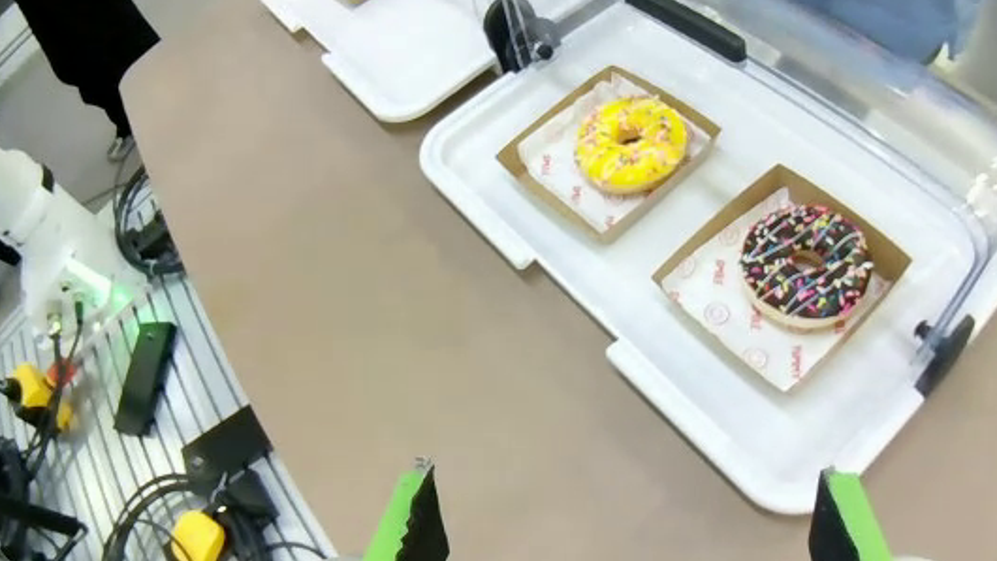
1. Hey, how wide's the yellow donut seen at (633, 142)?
Around 9.2 cm across.
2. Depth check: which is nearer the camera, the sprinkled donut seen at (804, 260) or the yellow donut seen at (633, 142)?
The sprinkled donut is in front.
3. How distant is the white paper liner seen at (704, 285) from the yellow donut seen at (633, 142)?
Estimated: 14.0 cm.
